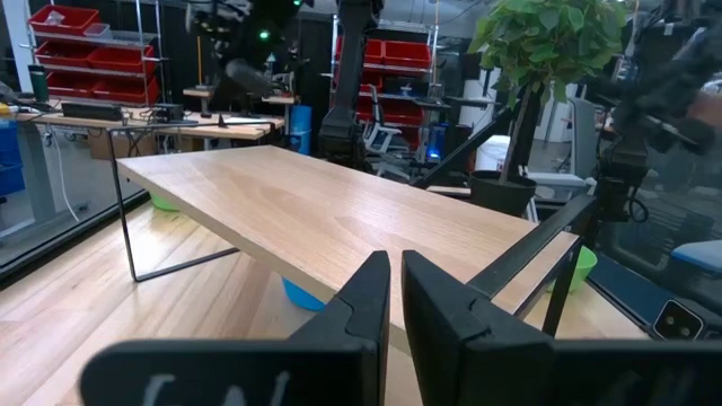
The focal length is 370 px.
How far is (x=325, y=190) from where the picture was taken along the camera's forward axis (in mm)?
338

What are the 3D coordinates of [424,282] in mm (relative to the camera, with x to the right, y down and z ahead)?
(14, 17, 83)

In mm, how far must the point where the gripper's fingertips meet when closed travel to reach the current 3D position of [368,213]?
182

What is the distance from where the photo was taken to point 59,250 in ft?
1.651

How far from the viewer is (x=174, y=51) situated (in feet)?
11.661

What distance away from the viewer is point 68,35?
3468 millimetres

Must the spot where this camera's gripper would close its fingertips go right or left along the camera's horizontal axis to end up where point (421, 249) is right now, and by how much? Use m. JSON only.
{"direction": "right", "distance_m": 0.027}

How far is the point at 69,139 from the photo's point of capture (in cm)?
348.5

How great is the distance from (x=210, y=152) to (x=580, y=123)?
166.2 cm

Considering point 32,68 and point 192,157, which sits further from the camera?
point 32,68

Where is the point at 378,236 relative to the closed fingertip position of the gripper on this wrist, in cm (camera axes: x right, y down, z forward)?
(0.0, 0.1, 14.0)

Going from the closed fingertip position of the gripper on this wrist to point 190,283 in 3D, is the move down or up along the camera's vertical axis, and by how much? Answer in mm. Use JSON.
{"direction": "down", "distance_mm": 78}

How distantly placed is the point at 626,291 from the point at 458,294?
55.8 centimetres

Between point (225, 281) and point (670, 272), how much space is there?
139.1 cm

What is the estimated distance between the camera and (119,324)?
37.4 cm

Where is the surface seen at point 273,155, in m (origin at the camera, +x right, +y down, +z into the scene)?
(-0.115, -0.066, 0.464)

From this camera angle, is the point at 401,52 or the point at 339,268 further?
the point at 401,52

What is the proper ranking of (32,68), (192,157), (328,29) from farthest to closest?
(328,29), (32,68), (192,157)

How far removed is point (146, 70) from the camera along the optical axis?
3496 mm

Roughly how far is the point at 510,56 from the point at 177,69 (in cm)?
382.3

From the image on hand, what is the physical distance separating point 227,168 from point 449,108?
11.074ft

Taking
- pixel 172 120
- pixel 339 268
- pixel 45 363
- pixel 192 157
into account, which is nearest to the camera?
pixel 339 268

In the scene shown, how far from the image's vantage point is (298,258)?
20.8cm

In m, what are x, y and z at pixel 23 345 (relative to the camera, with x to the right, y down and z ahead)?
(-0.311, 0.127, 0.330)

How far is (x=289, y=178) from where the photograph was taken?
36.4 centimetres

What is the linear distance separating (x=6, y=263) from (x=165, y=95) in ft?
12.263

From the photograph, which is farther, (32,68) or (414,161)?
(414,161)
